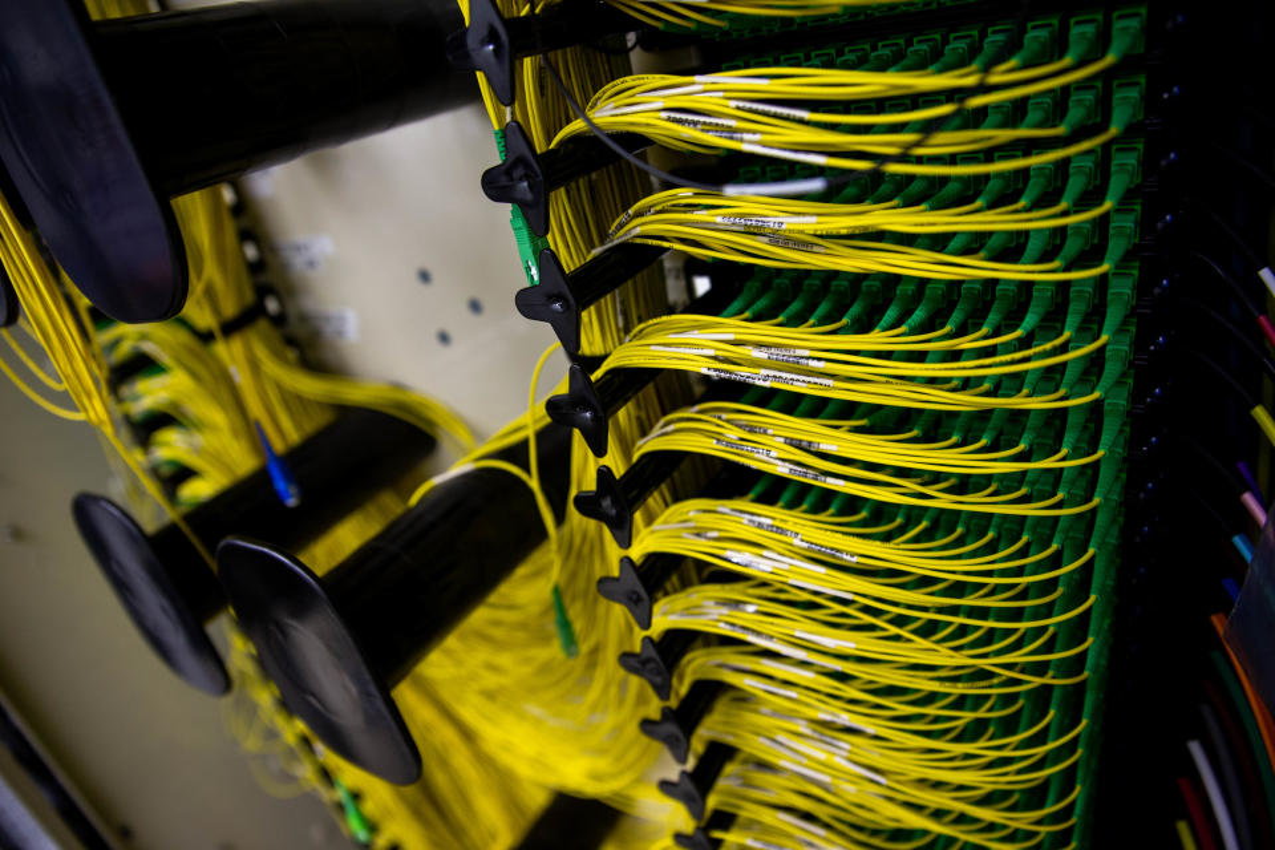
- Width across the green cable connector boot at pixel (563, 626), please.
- 1.0 cm.
